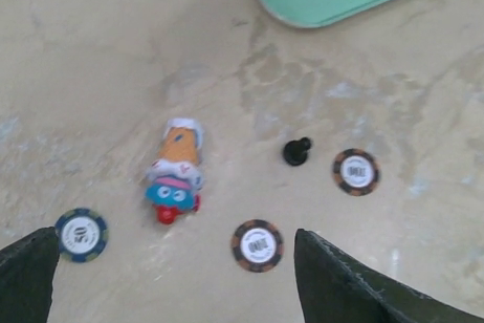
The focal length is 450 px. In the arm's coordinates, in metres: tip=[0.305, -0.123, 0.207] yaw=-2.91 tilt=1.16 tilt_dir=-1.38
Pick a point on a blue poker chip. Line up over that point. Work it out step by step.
Blue poker chip: at (83, 233)
Spot straight below the gripper: (164, 281)
Gap right in the picture: about -0.060 m
Gap up in the picture: about 0.034 m
Picture right, in the arm's axes = (cos(yaw), sin(yaw)) = (cos(-2.91), sin(-2.91)) = (-0.973, -0.230)
Picture up, in the arm's axes = (-sin(yaw), cos(yaw)) = (0.230, -0.973)
Move = gap right * picture right + gap up * picture up = -0.060 * (-0.973, -0.230) + 0.034 * (0.230, -0.973) = (0.066, -0.019) m
Target = tip + move = (0.305, -0.123) + (0.066, -0.019) = (0.371, -0.142) m
Length of the move = sqrt(0.066^2 + (-0.019)^2) = 0.069 m
Already lined up (within 0.02 m)? 0.069 >= 0.02, so no
